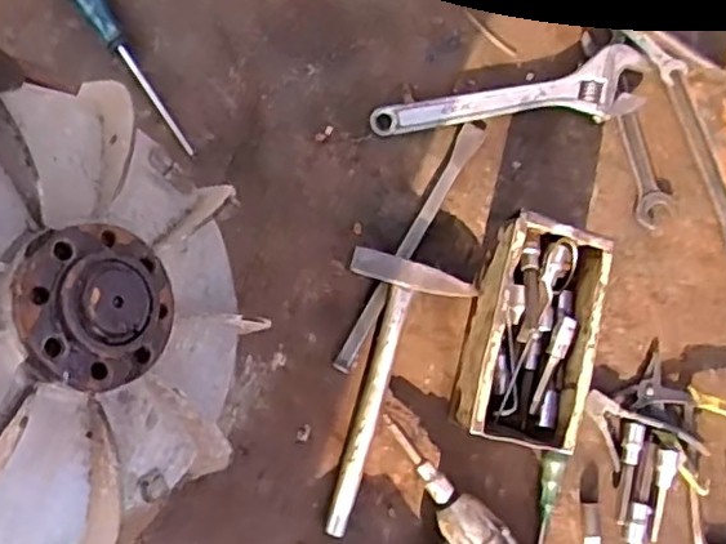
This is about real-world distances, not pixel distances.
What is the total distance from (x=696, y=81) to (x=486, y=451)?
0.446 m

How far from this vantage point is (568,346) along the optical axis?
73.8cm

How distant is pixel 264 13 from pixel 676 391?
1.860 ft

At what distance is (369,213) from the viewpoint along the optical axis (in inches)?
29.80

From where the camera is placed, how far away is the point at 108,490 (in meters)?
0.368

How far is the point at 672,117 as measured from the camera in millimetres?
798

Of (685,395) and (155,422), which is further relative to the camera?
(685,395)

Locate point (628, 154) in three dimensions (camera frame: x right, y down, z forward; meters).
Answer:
(0.279, -0.124, 0.797)

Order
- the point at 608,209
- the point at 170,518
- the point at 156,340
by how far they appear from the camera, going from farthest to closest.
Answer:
1. the point at 608,209
2. the point at 170,518
3. the point at 156,340

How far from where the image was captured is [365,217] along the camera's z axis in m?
0.755

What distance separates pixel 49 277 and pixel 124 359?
0.170 ft

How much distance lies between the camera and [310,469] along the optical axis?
0.734m

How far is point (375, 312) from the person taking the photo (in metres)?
0.739

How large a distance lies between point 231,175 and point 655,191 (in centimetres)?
43.8

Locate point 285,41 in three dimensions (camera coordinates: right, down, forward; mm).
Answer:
(-77, -229, 754)

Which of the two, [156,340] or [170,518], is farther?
[170,518]

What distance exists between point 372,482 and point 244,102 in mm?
394

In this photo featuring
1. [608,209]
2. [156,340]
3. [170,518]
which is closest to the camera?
[156,340]

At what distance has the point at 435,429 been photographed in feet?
2.504

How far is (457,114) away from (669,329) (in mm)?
317

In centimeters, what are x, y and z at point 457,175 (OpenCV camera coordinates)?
(9.5, -9.7, 76.4)

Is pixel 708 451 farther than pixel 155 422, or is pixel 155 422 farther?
pixel 708 451

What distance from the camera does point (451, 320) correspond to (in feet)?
2.518
